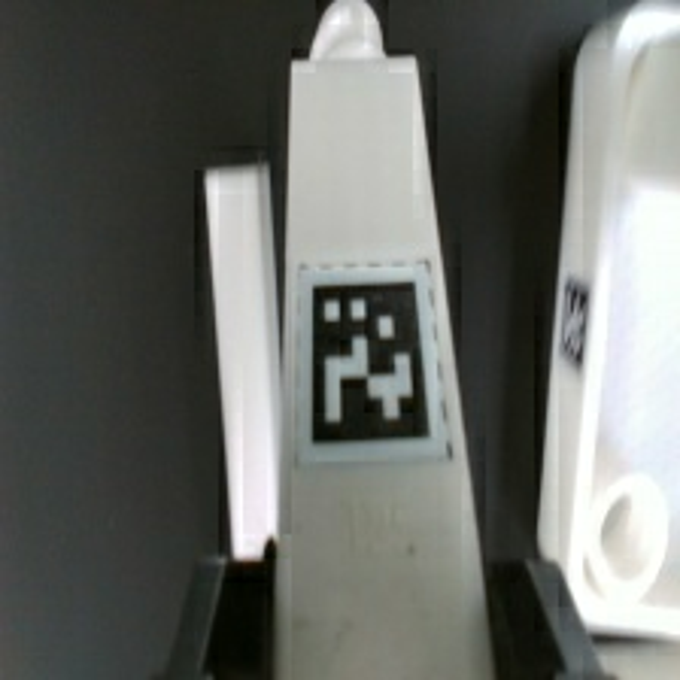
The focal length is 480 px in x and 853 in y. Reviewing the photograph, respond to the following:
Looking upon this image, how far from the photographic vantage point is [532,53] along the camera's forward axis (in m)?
0.211

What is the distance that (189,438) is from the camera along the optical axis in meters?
0.234

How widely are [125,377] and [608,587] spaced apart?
9.01 inches

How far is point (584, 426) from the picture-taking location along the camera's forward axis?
201 mm

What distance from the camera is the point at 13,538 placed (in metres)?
0.242

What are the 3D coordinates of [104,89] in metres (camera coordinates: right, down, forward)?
(-0.107, -0.062, 0.215)

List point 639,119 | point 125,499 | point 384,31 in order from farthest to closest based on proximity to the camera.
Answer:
point 125,499 > point 384,31 > point 639,119

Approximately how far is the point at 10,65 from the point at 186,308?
9.7 centimetres

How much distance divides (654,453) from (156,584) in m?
0.247

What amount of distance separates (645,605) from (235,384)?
0.640 feet

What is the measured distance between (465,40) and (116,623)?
0.767 feet

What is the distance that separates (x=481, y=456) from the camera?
0.766ft

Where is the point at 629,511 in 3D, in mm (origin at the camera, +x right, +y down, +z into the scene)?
(135, 47, 228)

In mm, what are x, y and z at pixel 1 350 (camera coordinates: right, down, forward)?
(-165, 4, 231)

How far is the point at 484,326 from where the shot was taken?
226mm

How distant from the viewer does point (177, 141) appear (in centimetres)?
21.8

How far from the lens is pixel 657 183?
177mm

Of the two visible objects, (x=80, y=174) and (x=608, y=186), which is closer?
(x=608, y=186)

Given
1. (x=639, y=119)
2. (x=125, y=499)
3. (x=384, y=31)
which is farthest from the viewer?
(x=125, y=499)

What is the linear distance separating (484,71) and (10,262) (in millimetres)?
224

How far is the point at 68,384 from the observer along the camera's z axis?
23.2 centimetres

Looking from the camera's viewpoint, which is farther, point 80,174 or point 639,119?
point 80,174
